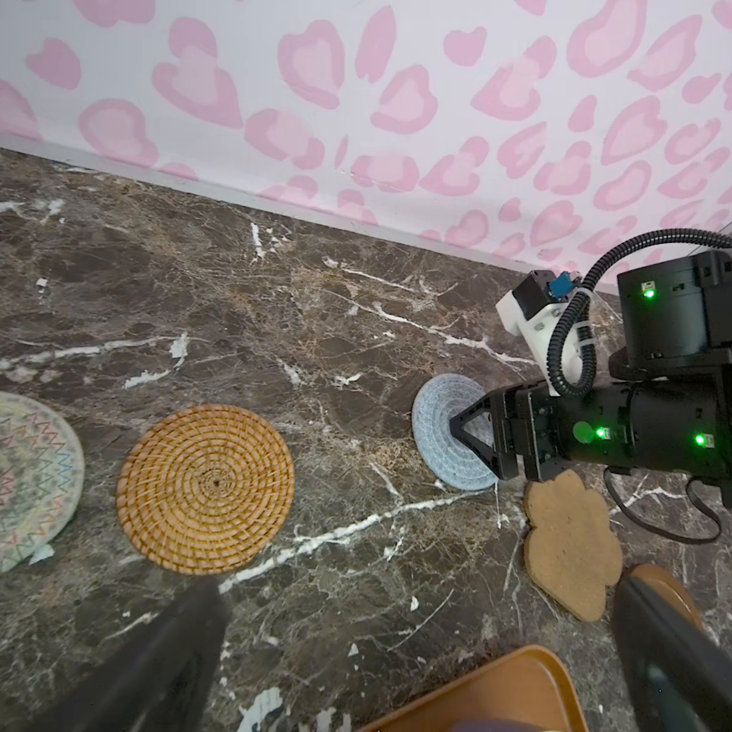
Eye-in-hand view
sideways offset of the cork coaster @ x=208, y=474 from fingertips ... 14 cm left.
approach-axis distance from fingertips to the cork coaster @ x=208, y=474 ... 16 cm.
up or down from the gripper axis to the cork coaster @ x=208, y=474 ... Down.
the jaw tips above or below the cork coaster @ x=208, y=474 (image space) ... Below.
